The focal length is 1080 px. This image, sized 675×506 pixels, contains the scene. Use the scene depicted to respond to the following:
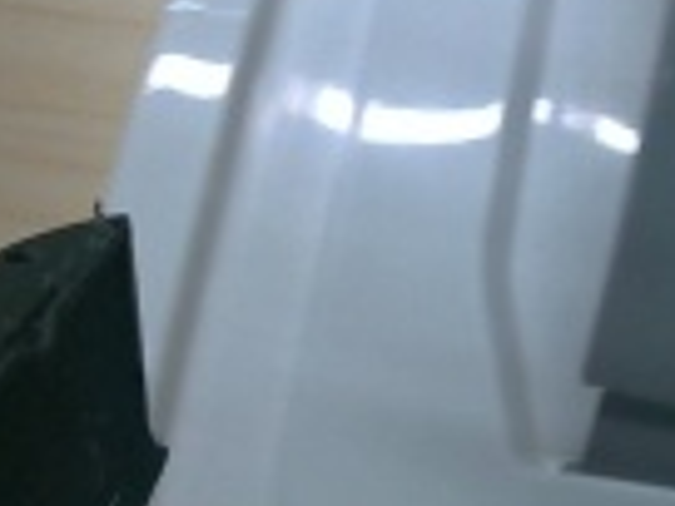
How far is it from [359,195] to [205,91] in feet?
0.109

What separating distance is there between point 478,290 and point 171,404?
5.0 centimetres

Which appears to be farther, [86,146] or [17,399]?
[86,146]

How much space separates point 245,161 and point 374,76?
0.026m

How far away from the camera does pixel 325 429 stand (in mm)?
164

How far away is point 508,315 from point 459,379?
0.012 metres

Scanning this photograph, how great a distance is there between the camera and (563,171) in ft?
0.553

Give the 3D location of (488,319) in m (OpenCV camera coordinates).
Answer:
(0.023, 0.010, 0.163)

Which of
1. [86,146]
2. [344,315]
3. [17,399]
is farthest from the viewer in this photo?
[86,146]

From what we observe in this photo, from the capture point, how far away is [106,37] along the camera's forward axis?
197 mm

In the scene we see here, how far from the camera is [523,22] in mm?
179

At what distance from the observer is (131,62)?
0.638 feet

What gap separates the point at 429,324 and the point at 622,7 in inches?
2.48

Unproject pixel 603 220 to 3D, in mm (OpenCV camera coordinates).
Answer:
(42, -5, 165)

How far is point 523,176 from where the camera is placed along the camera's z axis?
17.0 centimetres

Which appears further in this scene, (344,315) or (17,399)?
(344,315)

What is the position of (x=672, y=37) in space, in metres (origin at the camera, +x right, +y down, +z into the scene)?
(0.040, -0.026, 0.125)

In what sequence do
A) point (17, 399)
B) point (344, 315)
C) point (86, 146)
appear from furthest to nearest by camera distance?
point (86, 146) → point (344, 315) → point (17, 399)

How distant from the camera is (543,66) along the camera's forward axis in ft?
0.575

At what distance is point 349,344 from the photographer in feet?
0.549

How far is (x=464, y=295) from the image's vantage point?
166 mm

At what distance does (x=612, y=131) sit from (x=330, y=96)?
0.156ft
